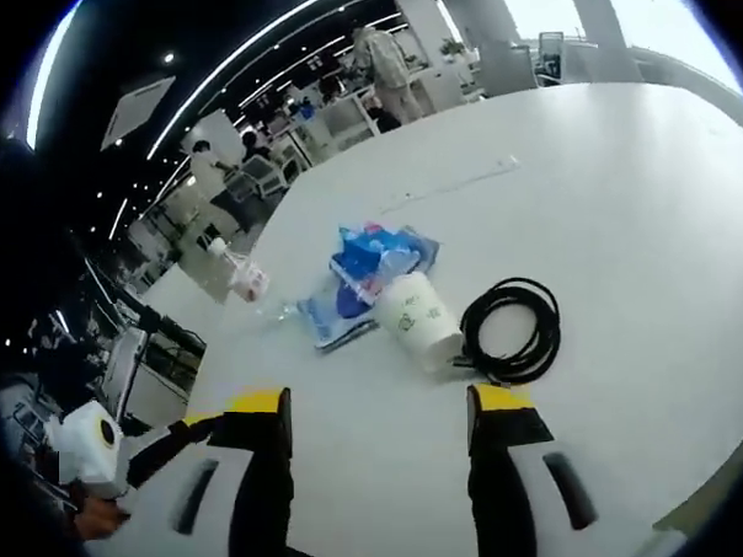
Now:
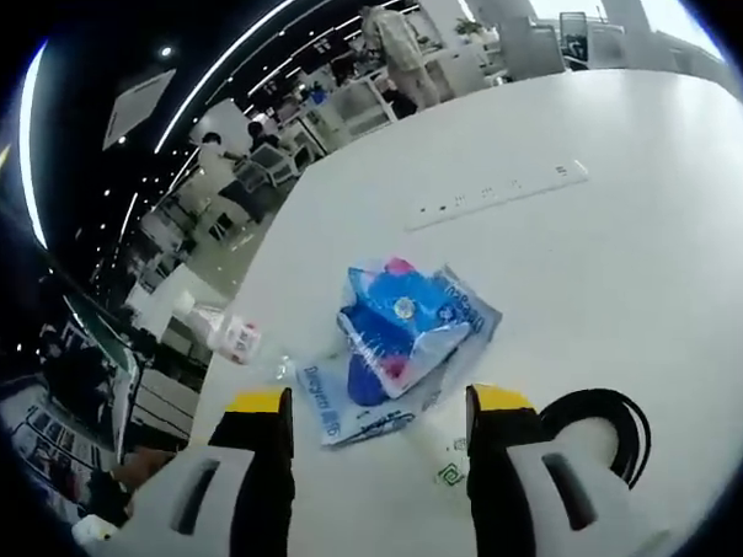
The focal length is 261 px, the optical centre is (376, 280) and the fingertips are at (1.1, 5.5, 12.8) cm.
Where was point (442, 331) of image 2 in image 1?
[401, 255]
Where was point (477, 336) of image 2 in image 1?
[425, 261]
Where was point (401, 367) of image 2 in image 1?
[372, 281]
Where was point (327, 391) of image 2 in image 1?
[321, 314]
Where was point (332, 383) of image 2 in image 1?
[324, 307]
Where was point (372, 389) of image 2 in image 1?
[355, 304]
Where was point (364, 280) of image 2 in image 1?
[350, 237]
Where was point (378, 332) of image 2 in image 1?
[359, 263]
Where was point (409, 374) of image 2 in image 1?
[379, 284]
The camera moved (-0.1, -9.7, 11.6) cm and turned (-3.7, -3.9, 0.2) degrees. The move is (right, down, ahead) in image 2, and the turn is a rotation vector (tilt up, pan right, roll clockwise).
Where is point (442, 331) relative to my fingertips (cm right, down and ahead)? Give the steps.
In image 1: (401, 255)
Lens distortion: small
Corrected for the turn = (401, 255) rotated by (3.7, 3.9, -0.2) degrees = (419, 237)
Disparity in y = 237 − 331 = -94 px
Pixels from centre = 237 − 280 = -43 px
Depth = (focal length × move down − pixels from centre × move ahead) / disparity = (261 × (-9.7) − (-43) × 11.6) / (-94) = (-2531.7 − (-498.8)) / (-94) = -2032.9 / (-94) = 21.6 cm
Right of the camera ≈ 5.6 cm
Down from the camera ≈ 4.4 cm
From the fingertips = (right, down, depth) − fingertips = (5.6, 4.4, 21.6) − (1.1, 5.5, 12.8) = (4.5, -1.1, 8.8) cm
Would the fingertips close on that exact spot? no
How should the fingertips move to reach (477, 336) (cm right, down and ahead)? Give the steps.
In image 1: (425, 261)
Lens distortion: small
Corrected for the turn = (425, 261) rotated by (3.7, 3.9, -0.2) degrees = (444, 243)
Disparity in y = 243 − 336 = -93 px
Pixels from centre = 243 − 280 = -37 px
Depth = (focal length × move down − pixels from centre × move ahead) / disparity = (261 × (-9.7) − (-37) × 11.6) / (-93) = (-2531.7 − (-429.2)) / (-93) = -2102.5 / (-93) = 22.6 cm
Right of the camera ≈ 9.4 cm
Down from the camera ≈ 5.3 cm
From the fingertips = (right, down, depth) − fingertips = (9.4, 5.3, 22.6) − (1.1, 5.5, 12.8) = (8.3, -0.2, 9.8) cm
Would the fingertips close on that exact spot? no
